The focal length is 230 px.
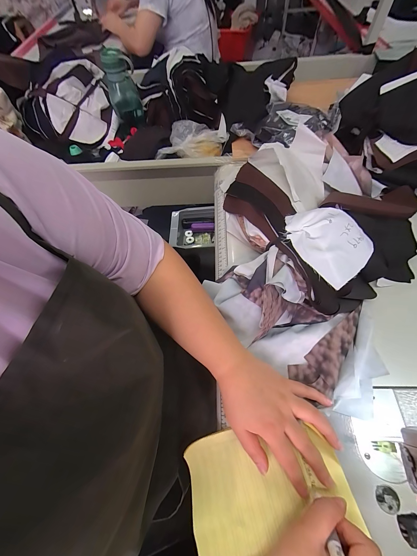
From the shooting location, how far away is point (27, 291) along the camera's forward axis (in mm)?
177

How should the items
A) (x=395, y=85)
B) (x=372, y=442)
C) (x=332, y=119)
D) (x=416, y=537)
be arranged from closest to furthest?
(x=416, y=537)
(x=372, y=442)
(x=395, y=85)
(x=332, y=119)

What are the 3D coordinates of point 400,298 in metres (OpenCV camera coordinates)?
(0.340, 0.037, 0.400)

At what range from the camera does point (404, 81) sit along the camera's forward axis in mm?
415

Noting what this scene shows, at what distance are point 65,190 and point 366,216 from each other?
41.3 cm

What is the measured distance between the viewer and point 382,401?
0.992ft

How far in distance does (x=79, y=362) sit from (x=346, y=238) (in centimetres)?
34.8

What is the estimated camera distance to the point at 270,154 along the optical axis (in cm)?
44.4

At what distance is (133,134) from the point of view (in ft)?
2.329

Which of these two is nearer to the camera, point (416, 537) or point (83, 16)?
point (416, 537)

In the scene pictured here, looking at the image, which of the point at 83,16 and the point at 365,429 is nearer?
the point at 365,429

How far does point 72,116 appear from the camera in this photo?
0.745 m

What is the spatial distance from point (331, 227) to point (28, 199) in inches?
13.64

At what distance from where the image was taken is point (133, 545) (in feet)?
0.687

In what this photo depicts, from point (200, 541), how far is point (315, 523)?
0.451 feet

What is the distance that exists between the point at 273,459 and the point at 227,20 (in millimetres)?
2894

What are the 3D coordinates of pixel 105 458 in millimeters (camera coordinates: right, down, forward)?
(-85, 150, 188)

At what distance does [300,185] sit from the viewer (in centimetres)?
41.1

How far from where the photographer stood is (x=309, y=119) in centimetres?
55.0

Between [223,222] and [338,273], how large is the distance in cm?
26.0

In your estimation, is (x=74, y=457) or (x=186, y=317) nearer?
(x=74, y=457)

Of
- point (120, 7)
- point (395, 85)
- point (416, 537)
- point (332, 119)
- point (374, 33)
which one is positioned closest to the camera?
point (416, 537)

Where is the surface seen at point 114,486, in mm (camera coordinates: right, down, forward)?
(-78, 172, 186)
